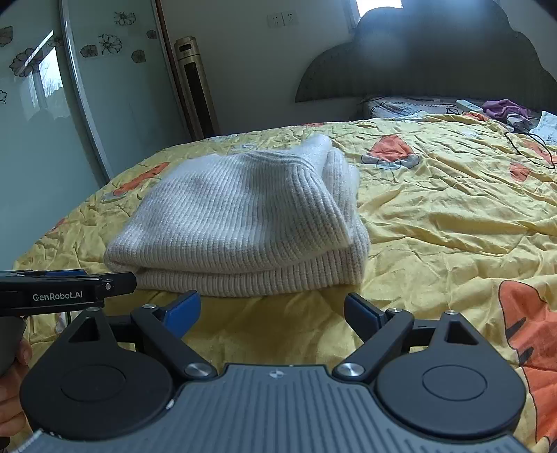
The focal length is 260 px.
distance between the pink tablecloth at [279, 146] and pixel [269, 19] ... Not in the image.
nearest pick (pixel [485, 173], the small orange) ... No small orange in this image.
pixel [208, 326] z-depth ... 19.1 cm.
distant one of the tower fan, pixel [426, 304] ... The tower fan.
